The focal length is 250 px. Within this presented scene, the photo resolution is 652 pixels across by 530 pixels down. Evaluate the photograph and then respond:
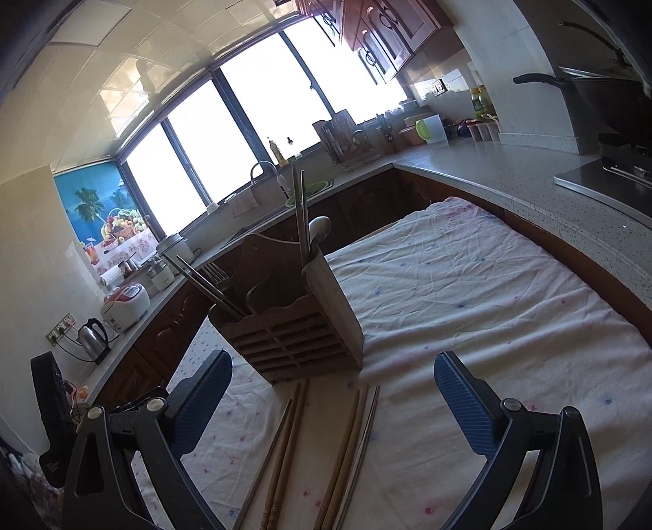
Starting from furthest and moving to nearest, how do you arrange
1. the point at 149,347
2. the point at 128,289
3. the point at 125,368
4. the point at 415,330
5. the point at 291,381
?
the point at 128,289
the point at 149,347
the point at 125,368
the point at 291,381
the point at 415,330

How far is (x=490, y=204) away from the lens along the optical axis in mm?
426

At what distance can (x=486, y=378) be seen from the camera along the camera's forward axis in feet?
0.627

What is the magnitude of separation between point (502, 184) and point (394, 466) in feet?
1.610

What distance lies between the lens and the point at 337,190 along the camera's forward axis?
4.198 ft

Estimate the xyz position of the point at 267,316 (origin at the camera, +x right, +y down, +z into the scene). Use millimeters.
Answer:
(-68, 39, 261)

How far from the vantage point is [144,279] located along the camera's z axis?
1565 millimetres

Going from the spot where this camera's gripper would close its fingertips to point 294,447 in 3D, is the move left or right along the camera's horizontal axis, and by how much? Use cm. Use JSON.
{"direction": "left", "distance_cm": 4.2}

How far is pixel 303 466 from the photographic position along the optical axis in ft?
0.664

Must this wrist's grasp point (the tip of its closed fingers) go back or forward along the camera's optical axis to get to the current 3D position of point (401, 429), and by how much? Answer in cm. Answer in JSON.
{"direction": "forward", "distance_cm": 6.7}

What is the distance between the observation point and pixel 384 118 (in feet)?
4.569

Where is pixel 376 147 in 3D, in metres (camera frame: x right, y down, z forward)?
(0.305, -0.890, 1.503)

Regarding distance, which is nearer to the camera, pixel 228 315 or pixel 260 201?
pixel 228 315

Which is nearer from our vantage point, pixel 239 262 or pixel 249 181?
pixel 239 262

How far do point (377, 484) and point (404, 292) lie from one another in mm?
268

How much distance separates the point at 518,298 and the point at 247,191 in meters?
1.914

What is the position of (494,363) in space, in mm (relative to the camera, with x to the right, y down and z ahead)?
(159, 81, 198)

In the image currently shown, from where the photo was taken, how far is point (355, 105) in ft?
5.395

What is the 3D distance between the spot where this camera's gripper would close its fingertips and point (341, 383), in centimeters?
17.4

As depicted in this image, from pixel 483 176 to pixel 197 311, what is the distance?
1619mm

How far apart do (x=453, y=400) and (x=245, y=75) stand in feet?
7.855

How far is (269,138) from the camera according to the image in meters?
1.764

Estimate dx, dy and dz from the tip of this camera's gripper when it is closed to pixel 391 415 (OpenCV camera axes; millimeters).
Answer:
(57, 95, 85)

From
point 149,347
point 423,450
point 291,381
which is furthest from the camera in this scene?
point 149,347

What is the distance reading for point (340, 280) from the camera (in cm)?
49.2

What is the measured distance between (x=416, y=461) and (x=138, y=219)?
273.4 cm

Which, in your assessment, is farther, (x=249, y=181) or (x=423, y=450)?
(x=249, y=181)
